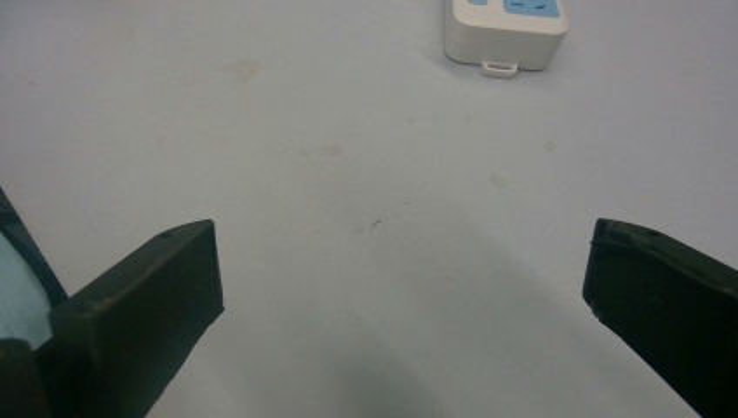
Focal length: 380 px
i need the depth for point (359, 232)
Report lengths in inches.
7.3 inches.
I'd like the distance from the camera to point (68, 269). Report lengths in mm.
168 millimetres.
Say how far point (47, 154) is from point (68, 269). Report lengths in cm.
7.5 centimetres.
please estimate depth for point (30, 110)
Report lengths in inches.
8.5 inches.
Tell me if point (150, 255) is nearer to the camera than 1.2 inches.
No.
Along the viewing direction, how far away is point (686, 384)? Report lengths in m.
0.069 metres.
